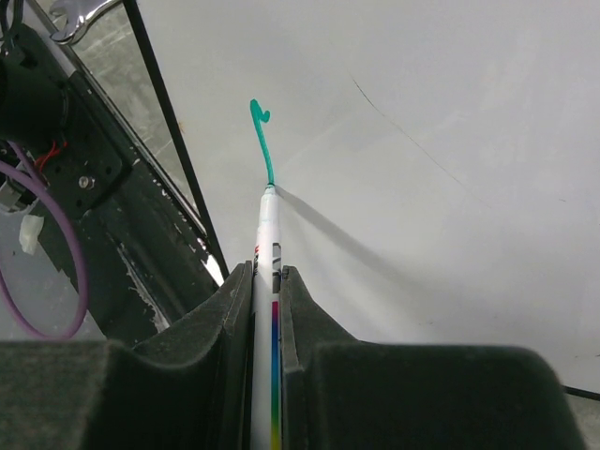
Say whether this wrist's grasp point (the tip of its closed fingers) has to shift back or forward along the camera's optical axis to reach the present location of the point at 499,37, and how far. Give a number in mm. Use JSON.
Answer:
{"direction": "back", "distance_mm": 29}

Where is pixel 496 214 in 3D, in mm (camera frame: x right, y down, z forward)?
(76, -4, 160)

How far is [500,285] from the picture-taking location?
0.184 meters

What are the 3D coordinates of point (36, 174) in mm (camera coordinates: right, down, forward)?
(-238, -45, 355)

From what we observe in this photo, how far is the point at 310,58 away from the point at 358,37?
0.060 ft

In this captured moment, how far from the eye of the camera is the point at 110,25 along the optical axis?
353 millimetres

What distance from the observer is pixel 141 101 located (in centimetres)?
33.8

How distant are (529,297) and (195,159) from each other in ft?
0.538

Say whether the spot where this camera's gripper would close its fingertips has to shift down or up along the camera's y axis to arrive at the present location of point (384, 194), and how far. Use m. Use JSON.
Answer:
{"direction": "up", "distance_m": 0.031}

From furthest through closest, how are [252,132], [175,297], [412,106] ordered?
1. [175,297]
2. [252,132]
3. [412,106]

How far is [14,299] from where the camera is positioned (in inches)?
14.14

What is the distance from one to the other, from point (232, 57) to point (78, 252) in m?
0.207

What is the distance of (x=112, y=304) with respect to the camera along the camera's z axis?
32.5cm

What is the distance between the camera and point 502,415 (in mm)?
31

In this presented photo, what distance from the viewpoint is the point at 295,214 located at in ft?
0.639

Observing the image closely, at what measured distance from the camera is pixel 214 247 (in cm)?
23.3

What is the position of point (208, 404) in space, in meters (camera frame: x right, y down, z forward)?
(-0.014, 0.028, 0.063)

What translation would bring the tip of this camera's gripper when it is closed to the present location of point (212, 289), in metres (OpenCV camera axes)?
(-0.054, 0.030, 0.154)

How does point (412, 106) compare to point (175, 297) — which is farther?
point (175, 297)

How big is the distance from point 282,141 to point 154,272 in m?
0.198

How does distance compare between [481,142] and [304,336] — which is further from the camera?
[481,142]

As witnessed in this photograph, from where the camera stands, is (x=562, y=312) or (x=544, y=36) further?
(x=562, y=312)

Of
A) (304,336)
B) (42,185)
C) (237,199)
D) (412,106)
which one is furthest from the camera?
(42,185)

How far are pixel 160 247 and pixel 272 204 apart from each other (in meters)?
0.177

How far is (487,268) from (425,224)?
1.37 inches

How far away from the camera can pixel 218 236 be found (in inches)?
8.89

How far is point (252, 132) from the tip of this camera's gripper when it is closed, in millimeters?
61
